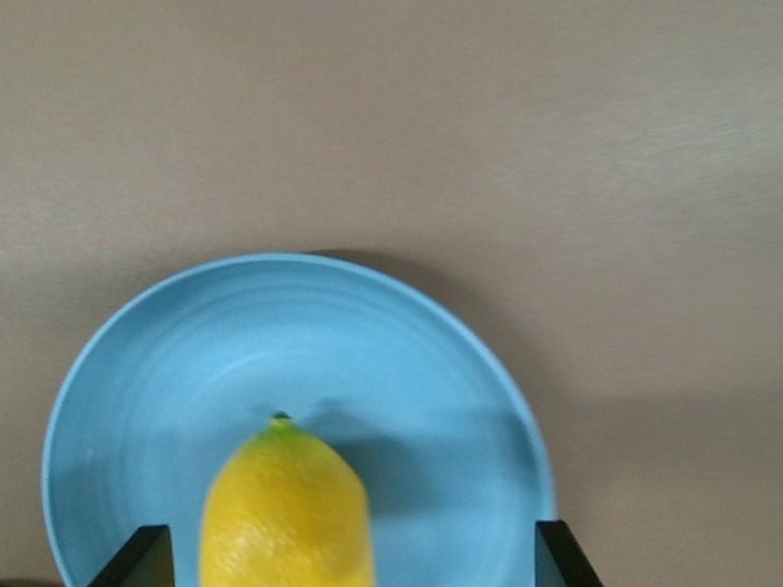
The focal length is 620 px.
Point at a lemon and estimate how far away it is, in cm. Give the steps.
Position in the image: (289, 548)
Edges: (200, 546), (372, 546)
Size in pixels = 372 - 200 = 172 px
True size ≈ 5.7 cm
Depth = focal length * true size / size in pixels = 620 * 5.7 / 172 = 20.5 cm
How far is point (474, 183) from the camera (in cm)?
23.2
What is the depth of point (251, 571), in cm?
19.3
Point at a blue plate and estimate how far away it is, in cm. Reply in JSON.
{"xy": [408, 384], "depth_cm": 24.0}
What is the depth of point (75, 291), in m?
0.256
